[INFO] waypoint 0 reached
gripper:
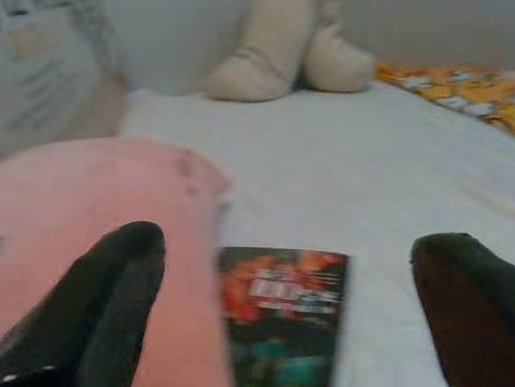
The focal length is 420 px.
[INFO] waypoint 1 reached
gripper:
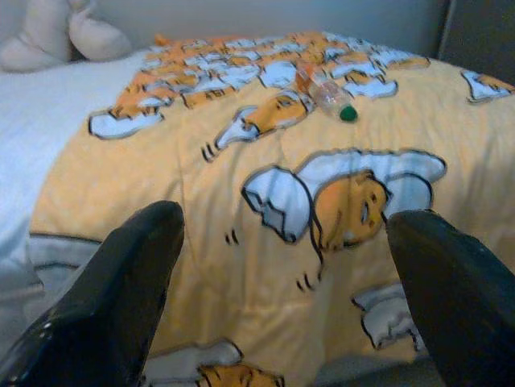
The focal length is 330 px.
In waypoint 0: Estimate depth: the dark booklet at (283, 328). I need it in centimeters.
35.6 cm.
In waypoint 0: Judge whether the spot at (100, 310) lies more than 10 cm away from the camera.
Nope.
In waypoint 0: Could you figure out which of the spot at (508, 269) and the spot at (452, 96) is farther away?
The spot at (452, 96).
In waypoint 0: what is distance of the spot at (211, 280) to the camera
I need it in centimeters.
32.7 cm.
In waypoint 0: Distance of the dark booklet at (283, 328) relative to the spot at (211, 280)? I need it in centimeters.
8.0 cm.
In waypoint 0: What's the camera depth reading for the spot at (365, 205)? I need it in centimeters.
57.9 cm.
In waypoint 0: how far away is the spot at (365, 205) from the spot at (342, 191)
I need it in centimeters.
5.0 cm.
